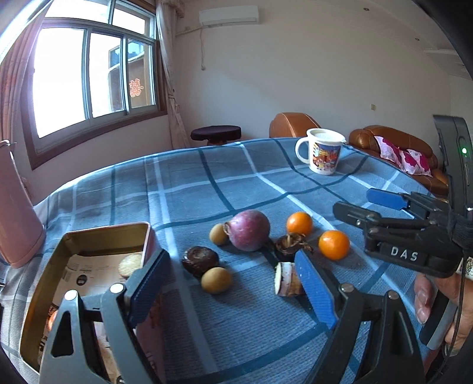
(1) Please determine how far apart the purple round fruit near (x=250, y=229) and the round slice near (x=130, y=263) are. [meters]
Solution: 0.131
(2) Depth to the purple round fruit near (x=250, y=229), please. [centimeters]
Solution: 18.8
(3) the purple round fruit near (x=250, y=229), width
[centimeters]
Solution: 4.8
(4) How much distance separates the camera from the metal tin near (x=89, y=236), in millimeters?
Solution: 183
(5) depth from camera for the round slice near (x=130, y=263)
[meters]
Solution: 0.157
